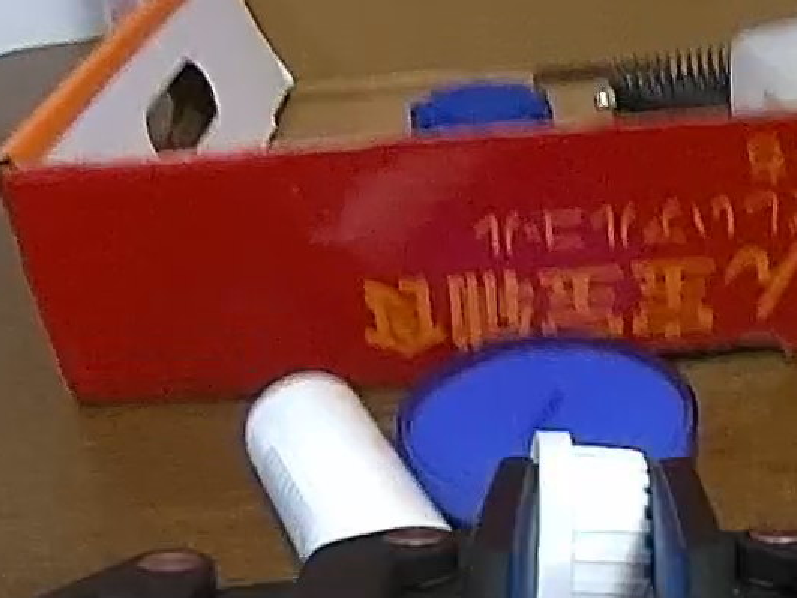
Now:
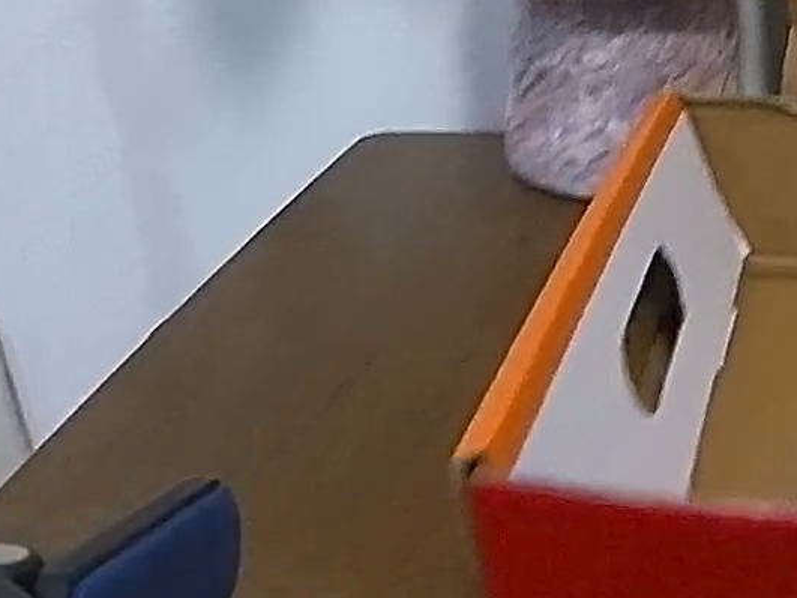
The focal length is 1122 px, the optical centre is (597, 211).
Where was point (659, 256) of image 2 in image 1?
[190, 63]
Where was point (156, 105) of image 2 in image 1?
out of view
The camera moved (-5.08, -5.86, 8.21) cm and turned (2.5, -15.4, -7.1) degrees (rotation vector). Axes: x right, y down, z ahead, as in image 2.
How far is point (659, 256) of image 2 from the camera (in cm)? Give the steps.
In image 1: (190, 63)
Lens distortion: too large to triangulate
Depth by eye ≈ 32.8 cm
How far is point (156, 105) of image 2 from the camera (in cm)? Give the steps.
In image 1: out of view, so can't triangulate
Depth by eye ≈ 65.5 cm
